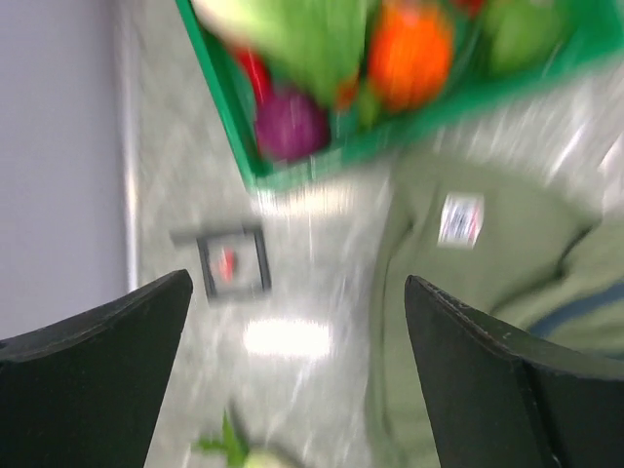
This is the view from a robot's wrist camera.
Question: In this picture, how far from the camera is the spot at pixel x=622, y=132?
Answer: It's 39.3 centimeters away.

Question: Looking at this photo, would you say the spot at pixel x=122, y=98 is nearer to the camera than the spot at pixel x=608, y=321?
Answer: Nope.

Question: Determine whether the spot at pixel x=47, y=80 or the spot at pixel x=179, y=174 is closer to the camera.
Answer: Going with the spot at pixel x=47, y=80.

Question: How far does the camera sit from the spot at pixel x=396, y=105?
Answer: 36.2 centimeters or so.

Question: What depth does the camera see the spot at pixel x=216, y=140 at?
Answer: Around 42.0 centimeters.

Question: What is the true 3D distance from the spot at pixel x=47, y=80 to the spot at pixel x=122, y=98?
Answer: Roughly 8.7 centimeters.

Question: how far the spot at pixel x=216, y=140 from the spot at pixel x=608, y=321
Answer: They're about 43.0 centimeters apart.

